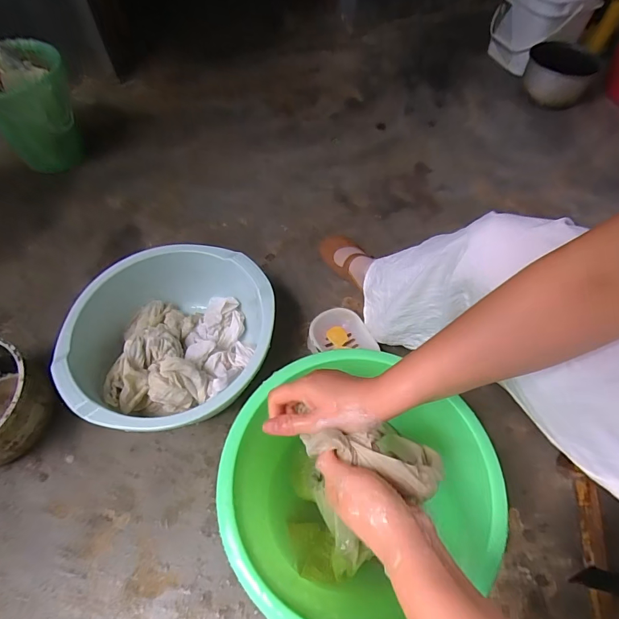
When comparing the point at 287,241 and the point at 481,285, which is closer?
the point at 481,285

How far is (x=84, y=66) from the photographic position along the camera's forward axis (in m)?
1.169

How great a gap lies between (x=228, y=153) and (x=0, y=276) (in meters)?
0.638

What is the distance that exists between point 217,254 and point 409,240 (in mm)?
500

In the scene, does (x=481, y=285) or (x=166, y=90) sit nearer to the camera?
(x=481, y=285)

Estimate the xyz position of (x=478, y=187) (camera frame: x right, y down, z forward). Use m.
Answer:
(0.453, -0.327, 1.066)

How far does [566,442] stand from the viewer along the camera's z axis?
0.416 meters

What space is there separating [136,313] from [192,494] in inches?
14.14

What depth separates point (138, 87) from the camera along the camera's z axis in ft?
4.092

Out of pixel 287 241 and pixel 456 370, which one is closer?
pixel 456 370

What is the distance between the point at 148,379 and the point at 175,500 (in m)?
0.213

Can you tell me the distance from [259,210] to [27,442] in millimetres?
686

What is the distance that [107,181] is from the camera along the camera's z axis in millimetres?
1073

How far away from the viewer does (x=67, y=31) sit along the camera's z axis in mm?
1106

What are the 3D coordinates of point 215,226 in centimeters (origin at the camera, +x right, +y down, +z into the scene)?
(-23.3, -20.8, 99.0)

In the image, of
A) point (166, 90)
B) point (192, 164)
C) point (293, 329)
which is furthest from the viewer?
point (166, 90)

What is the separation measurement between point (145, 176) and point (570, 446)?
3.698 ft

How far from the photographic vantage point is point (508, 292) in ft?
1.159

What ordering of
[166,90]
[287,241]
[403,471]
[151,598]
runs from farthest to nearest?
[166,90], [287,241], [151,598], [403,471]

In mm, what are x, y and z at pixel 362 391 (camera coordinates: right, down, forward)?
(51, 80, 385)

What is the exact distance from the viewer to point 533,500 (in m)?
0.675

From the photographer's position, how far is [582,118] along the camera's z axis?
4.037 ft

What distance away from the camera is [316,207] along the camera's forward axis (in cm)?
101.9
